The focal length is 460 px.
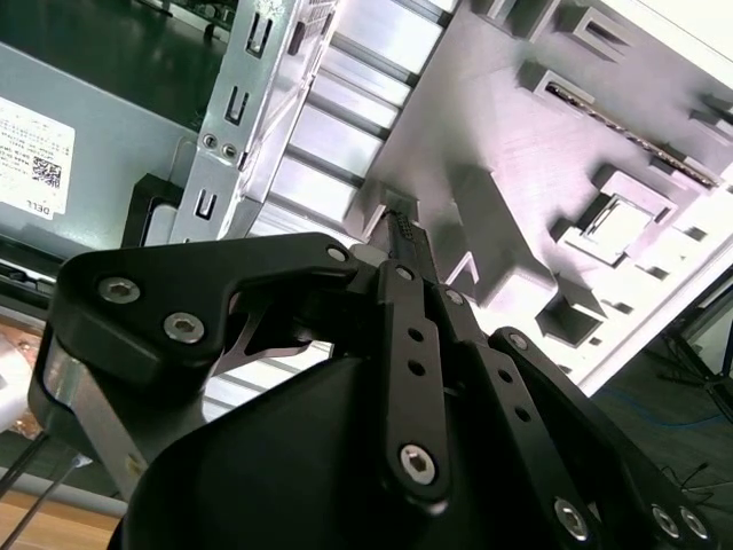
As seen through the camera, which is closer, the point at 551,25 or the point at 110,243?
the point at 110,243

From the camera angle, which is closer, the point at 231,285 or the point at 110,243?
the point at 231,285

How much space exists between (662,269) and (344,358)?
36.9 cm

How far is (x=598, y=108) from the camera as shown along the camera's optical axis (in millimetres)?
271

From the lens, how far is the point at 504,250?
219mm

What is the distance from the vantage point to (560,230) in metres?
0.335

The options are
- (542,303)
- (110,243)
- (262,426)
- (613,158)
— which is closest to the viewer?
(262,426)

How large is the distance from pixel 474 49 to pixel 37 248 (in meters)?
0.259

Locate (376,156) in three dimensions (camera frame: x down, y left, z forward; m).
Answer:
(-0.082, -0.008, 0.324)

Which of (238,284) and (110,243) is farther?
(110,243)

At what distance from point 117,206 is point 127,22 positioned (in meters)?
0.156

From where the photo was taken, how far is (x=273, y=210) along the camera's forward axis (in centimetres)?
35.0

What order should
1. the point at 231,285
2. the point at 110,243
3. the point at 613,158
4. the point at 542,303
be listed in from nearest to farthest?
1. the point at 231,285
2. the point at 110,243
3. the point at 542,303
4. the point at 613,158

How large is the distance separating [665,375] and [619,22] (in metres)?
1.622

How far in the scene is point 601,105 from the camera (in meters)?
0.294

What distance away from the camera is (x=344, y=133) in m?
0.317

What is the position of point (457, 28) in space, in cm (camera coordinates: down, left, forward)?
(-14.8, -5.6, 27.5)

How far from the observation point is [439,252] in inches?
13.90

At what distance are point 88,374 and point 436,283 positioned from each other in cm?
9.0

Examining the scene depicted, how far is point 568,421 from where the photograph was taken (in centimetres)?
10.3

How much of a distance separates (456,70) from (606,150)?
0.391ft

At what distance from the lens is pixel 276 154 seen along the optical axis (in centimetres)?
31.7

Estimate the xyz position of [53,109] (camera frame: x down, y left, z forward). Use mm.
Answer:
(-57, 110, 158)
